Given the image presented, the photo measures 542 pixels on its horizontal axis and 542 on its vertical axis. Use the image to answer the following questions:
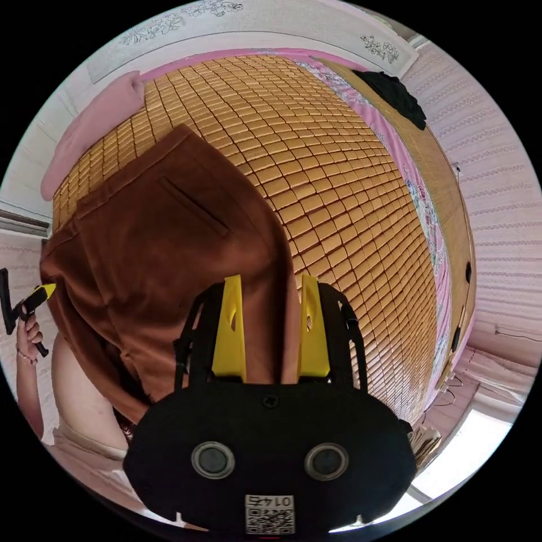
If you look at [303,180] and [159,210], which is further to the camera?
[303,180]

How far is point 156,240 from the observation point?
0.18 m

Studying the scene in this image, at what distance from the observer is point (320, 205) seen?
0.25 metres

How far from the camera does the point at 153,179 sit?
0.17 m

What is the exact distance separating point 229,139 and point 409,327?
605 mm

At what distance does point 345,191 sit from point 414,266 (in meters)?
0.28

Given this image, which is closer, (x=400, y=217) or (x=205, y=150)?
(x=205, y=150)

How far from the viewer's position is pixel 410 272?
319 mm

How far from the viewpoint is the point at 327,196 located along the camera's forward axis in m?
0.26

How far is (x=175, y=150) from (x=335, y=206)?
0.29m

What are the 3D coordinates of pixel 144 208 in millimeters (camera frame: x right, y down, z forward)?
(-187, -101, 173)

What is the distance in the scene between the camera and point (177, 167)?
0.18m

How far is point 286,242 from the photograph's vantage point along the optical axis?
22.4cm

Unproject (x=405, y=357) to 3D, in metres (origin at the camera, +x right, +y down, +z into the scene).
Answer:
(0.393, 0.237, 0.336)

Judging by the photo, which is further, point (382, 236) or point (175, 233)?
point (382, 236)

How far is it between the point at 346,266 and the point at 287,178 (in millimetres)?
185

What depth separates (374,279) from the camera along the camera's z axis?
0.29 metres

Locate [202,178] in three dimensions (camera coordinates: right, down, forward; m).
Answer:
(-0.100, -0.142, 0.189)

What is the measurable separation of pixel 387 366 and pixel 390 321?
13.2cm

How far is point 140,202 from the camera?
170 mm

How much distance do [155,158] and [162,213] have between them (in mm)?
105
